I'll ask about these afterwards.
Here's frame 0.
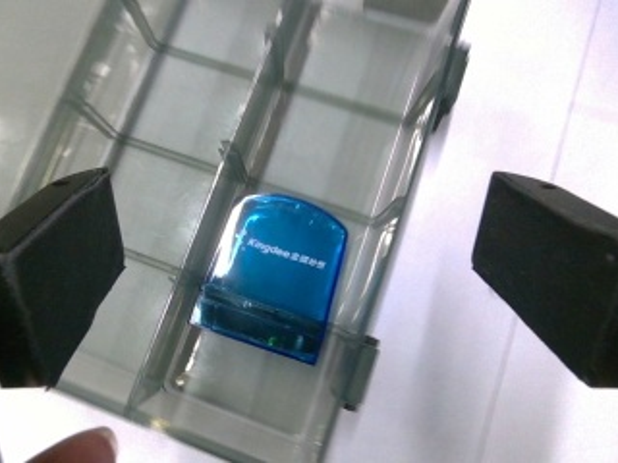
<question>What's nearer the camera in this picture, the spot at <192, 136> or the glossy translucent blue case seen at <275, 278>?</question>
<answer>The glossy translucent blue case seen at <275, 278>.</answer>
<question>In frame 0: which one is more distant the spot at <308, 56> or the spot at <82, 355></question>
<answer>The spot at <308, 56>.</answer>
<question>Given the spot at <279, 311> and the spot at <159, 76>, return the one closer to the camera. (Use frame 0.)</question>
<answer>The spot at <279, 311>.</answer>
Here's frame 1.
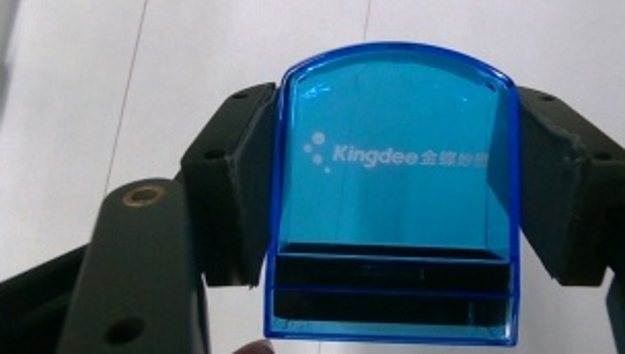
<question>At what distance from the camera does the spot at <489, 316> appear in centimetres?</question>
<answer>7.9 centimeters.</answer>
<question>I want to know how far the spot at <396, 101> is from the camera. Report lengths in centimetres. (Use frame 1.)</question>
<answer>8.7 centimeters.</answer>
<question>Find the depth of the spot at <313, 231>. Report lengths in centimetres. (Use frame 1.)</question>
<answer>8.5 centimeters.</answer>
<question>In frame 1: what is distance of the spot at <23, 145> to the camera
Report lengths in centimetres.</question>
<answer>19.3 centimeters.</answer>
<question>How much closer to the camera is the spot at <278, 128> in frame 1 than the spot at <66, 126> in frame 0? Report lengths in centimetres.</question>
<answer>9.8 centimeters.</answer>
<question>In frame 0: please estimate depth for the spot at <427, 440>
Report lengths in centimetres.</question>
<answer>17.3 centimeters.</answer>
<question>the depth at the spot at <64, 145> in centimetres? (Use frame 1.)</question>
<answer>19.0 centimeters.</answer>
